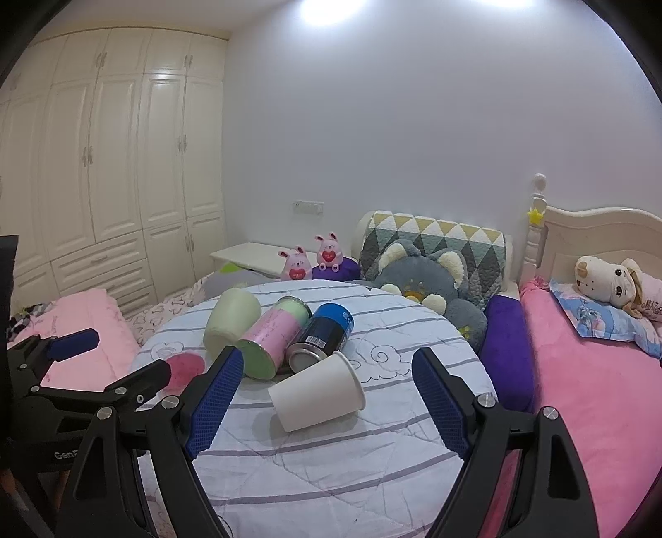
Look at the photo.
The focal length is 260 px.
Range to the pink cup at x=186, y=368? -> 10.2 inches
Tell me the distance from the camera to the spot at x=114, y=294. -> 53.4 inches
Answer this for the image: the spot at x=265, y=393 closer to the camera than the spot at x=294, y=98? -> Yes
